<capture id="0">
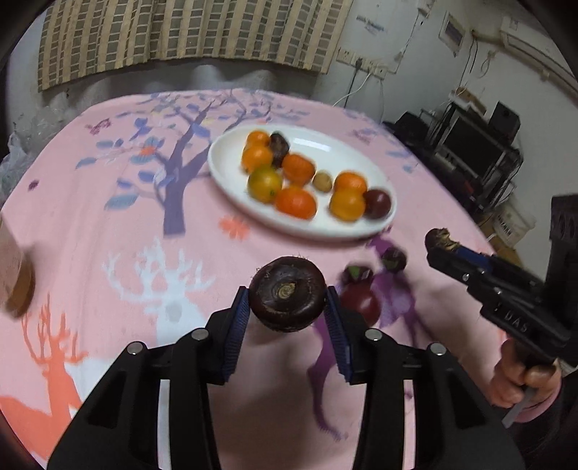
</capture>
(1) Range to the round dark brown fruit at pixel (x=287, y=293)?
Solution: Around 10.9 cm.
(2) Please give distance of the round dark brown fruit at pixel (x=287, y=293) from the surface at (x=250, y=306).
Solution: Around 2.1 cm.
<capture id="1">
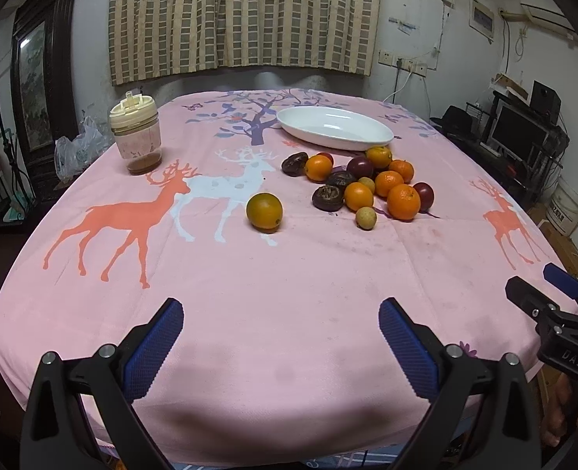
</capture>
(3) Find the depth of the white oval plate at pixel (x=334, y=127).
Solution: Estimated at 51.9 cm.
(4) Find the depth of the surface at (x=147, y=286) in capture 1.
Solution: Close to 18.6 cm.
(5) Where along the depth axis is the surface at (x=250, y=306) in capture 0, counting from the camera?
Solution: 11.2 cm or so.
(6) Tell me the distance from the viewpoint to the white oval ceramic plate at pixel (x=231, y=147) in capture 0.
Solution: About 28.8 cm.
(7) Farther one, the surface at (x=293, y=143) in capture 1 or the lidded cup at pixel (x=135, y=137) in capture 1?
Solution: The surface at (x=293, y=143) in capture 1, I'd say.
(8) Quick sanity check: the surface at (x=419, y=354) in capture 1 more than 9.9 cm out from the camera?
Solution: no
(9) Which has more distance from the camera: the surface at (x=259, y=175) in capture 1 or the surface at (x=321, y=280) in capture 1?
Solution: The surface at (x=259, y=175) in capture 1 is further.
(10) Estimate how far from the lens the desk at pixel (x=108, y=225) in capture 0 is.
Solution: Around 17.5 cm.
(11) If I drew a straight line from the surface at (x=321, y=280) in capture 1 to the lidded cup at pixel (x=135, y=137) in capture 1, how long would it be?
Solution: 32.9 cm or so.
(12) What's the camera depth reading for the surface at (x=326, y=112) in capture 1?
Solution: It's 55.7 cm away.
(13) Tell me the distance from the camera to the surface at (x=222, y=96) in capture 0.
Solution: Looks like 46.7 cm.
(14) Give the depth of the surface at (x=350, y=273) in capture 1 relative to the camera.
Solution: Approximately 21.4 cm.
